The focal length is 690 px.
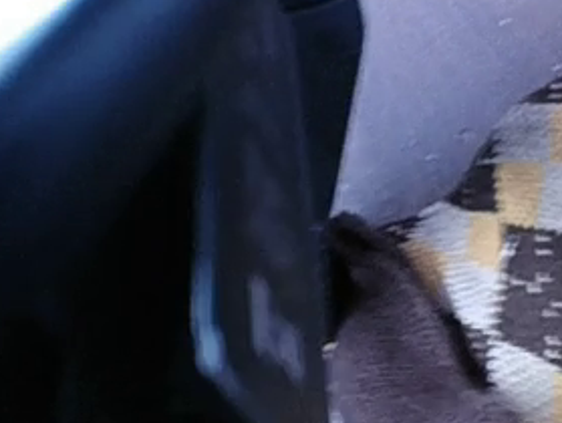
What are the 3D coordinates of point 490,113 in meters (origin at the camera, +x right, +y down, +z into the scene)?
(0.045, -0.021, 0.142)

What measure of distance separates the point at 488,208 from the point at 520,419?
42mm

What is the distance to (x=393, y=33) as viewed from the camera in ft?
0.56

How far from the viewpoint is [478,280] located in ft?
0.41

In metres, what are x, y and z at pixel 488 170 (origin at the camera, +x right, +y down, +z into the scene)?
(0.042, -0.008, 0.134)

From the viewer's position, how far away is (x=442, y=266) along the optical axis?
13.2 cm

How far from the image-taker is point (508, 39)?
0.15 meters

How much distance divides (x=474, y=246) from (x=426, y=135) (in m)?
0.03

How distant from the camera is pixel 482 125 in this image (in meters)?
0.14

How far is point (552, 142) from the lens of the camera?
0.13m

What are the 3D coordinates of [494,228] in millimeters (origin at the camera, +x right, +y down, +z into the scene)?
(41, 3, 128)

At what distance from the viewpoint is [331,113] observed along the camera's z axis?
0.10 meters

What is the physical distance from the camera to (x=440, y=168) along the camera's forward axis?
0.14 metres

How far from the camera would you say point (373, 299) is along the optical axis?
13.5 centimetres

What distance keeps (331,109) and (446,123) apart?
53 millimetres
